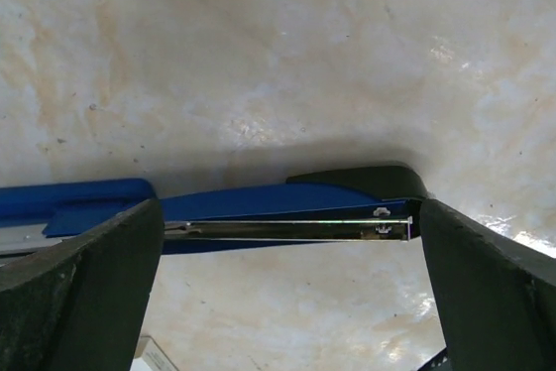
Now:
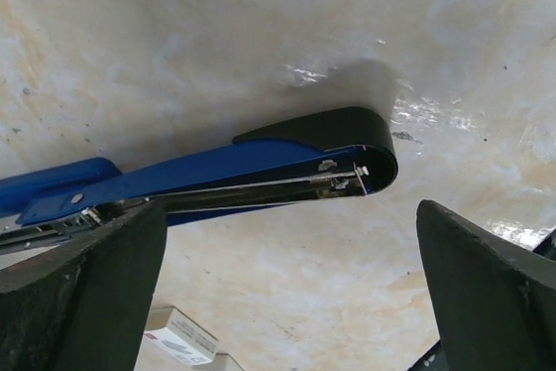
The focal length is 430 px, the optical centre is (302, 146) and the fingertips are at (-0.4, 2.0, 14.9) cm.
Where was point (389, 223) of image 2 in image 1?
[394, 268]
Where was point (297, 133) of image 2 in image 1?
[354, 181]
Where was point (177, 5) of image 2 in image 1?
[278, 61]
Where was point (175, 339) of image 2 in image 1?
out of view
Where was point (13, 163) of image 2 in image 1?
[39, 172]
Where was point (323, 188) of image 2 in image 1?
[368, 231]
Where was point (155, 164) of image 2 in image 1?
[198, 192]
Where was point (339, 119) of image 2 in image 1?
[393, 175]
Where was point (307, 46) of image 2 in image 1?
[376, 112]
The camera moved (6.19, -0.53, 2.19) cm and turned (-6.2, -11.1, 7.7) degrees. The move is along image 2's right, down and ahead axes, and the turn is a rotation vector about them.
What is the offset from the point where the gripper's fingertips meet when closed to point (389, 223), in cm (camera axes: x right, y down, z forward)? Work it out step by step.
In image 1: (394, 268)
Lens distortion: small
With the camera's turn undone = (394, 268) rotated by (6.2, 11.1, -7.7) degrees = (496, 206)
Disparity in x = 496 - 389 = 107 px
Pixels from centre = 496 - 302 = 194 px
Depth = (focal length × move right - pixels from centre × move ahead) / disparity = (430 × 6.19 - 194 × 2.19) / 107 = (2661.7 - 424.86) / 107 = 2236.84 / 107 = 20.9 cm
Right of the camera = (x - centre x) × depth / focal length = (389 - 302) × 20.9 / 430 = 4.2 cm
Down from the camera = (y - centre y) × depth / focal length = (223 - 146) × 20.9 / 430 = 3.7 cm
Offset = (right, down, depth) - fingertips = (4.2, 3.7, 20.9) - (-0.4, 2.0, 14.9) = (4.6, 1.7, 6.0) cm
Between the fingers? no
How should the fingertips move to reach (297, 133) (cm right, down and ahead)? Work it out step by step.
In image 1: (354, 181)
Lens distortion: small
With the camera's turn undone = (354, 181) rotated by (6.2, 11.1, -7.7) degrees = (443, 122)
Disparity in x = 443 - 297 = 146 px
Pixels from centre = 443 - 302 = 141 px
Depth = (focal length × move right - pixels from centre × move ahead) / disparity = (430 × 6.19 - 141 × 2.19) / 146 = (2661.7 - 308.79) / 146 = 2352.91 / 146 = 16.1 cm
Right of the camera = (x - centre x) × depth / focal length = (297 - 302) × 16.1 / 430 = -0.2 cm
Down from the camera = (y - centre y) × depth / focal length = (133 - 146) × 16.1 / 430 = -0.5 cm
Offset = (right, down, depth) - fingertips = (-0.2, -0.5, 16.1) - (-0.4, 2.0, 14.9) = (0.2, -2.5, 1.2) cm
Between the fingers? no
